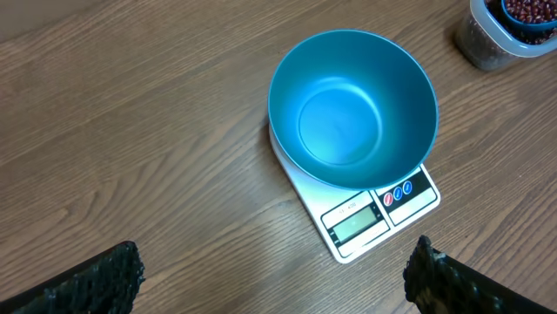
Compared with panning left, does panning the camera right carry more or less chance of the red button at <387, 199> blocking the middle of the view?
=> more
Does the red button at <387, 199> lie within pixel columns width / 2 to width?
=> yes
